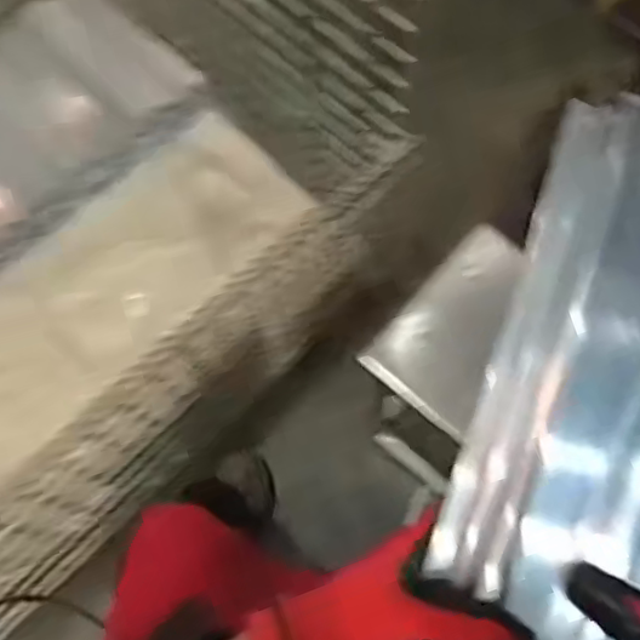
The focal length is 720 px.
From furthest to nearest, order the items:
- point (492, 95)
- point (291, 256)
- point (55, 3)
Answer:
1. point (55, 3)
2. point (492, 95)
3. point (291, 256)

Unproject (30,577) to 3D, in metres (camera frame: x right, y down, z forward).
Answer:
(-0.377, 0.337, 0.956)

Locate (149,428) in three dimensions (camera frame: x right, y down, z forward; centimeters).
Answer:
(-22.7, 14.5, 97.4)

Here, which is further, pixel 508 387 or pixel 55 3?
pixel 55 3

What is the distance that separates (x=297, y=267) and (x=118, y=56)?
0.680m

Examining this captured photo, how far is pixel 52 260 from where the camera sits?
133.9 cm

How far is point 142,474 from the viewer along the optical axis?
3.369 feet

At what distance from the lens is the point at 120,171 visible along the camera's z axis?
129.3 cm

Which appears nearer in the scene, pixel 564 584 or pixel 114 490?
pixel 564 584

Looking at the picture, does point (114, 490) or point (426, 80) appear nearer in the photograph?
point (114, 490)

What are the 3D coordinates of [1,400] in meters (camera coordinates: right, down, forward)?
(-0.573, 0.146, 1.327)

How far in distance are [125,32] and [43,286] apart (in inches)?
19.42

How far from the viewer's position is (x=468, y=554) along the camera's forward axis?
36.0 centimetres

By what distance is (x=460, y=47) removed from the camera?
1.172 meters

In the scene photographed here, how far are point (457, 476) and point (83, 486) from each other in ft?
2.314

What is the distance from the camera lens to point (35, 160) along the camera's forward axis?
123.7cm

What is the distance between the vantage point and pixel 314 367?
61.05 inches

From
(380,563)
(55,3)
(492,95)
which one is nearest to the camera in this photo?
(380,563)

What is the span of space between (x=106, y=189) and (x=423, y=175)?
0.563m

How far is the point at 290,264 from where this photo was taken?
0.965m

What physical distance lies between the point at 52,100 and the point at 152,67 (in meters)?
0.201

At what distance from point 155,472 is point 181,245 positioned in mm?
452

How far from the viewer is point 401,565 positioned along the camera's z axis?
1.149ft
